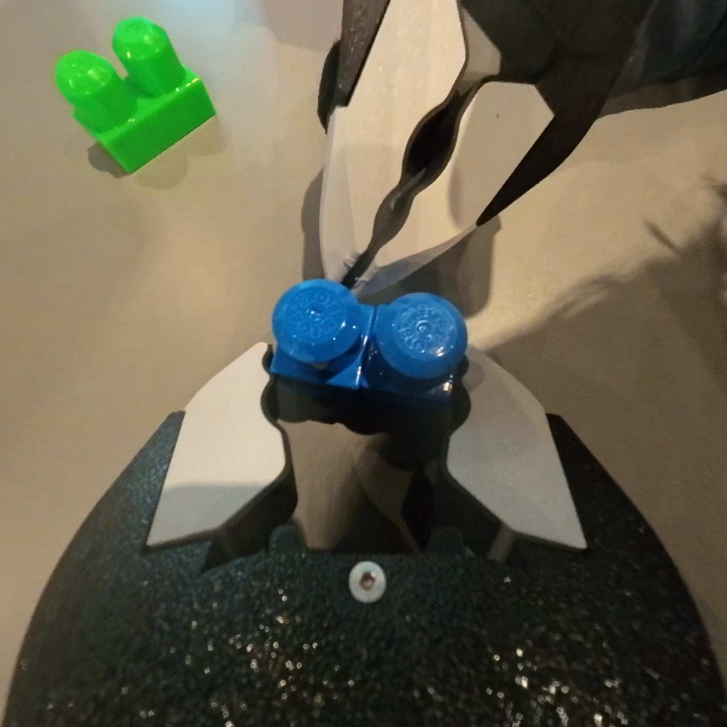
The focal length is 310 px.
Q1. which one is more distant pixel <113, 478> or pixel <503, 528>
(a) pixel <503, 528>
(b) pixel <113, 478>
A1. (b) pixel <113, 478>

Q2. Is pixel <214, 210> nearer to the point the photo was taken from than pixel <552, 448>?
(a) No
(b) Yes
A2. (a) No

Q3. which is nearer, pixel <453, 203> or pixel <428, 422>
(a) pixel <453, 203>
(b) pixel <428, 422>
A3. (a) pixel <453, 203>

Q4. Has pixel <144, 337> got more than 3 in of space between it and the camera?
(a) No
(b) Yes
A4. (b) Yes

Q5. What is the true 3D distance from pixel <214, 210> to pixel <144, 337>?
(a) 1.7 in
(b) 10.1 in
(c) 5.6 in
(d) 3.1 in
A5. (d) 3.1 in

